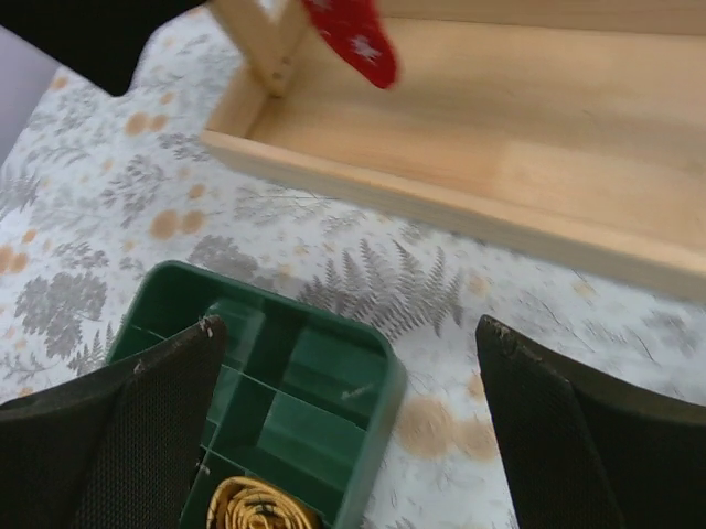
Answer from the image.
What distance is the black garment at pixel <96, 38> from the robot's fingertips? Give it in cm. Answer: 28.7cm
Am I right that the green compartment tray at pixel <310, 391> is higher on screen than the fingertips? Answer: No
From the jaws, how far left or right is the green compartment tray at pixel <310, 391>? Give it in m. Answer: Left: 0.036m
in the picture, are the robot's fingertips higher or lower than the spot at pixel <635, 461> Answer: Higher
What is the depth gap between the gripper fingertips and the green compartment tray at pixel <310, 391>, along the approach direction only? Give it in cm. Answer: 7.7cm
